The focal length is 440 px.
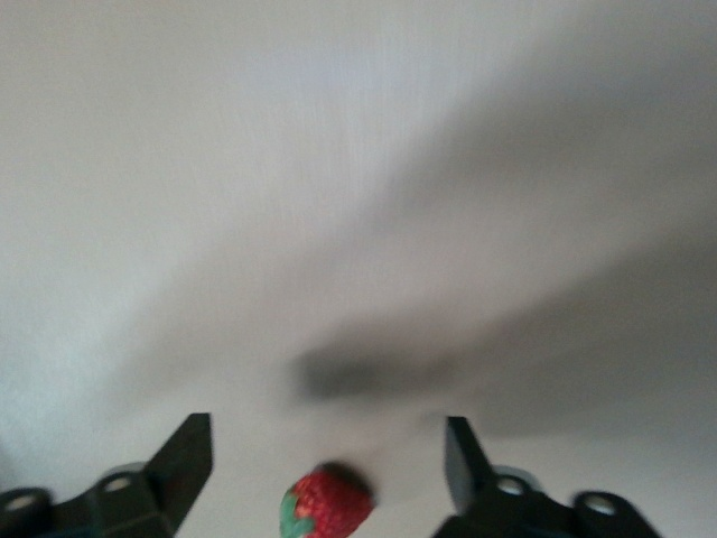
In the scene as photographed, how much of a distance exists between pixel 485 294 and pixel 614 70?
3.06 inches

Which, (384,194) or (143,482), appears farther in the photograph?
(384,194)

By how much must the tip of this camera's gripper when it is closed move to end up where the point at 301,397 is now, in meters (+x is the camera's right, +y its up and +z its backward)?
(-0.016, 0.004, -0.028)

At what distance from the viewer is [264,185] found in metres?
0.17

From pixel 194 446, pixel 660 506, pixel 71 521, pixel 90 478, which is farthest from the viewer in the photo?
pixel 90 478

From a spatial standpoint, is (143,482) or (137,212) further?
(137,212)

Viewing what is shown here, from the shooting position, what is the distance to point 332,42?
14.3cm

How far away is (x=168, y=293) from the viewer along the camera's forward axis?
199mm

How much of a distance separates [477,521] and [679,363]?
0.321ft

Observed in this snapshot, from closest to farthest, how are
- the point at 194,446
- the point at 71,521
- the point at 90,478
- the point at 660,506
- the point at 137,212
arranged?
the point at 71,521, the point at 194,446, the point at 660,506, the point at 137,212, the point at 90,478

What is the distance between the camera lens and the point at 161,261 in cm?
19.4

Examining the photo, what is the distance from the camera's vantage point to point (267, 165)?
0.537 feet

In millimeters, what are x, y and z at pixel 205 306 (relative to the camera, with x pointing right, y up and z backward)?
(-69, -16, -193)

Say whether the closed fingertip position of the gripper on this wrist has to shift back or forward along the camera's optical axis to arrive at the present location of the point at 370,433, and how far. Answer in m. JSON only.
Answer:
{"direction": "forward", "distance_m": 0.025}

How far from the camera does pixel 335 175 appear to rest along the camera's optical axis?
0.16 m

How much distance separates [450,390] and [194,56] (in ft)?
0.52

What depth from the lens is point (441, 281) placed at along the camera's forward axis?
6.18 inches

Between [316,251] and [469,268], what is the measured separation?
0.06 metres

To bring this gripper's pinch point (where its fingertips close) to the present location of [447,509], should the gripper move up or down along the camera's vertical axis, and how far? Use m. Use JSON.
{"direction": "down", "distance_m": 0.044}

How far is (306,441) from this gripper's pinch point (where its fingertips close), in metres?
0.04

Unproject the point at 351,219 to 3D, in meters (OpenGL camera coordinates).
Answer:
(-0.004, 0.019, -0.160)

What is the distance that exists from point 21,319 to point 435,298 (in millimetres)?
230

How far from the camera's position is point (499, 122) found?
0.14 meters

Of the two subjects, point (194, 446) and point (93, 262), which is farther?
point (93, 262)

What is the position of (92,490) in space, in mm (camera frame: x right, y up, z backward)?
(-65, -53, -104)

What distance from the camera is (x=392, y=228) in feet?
0.51
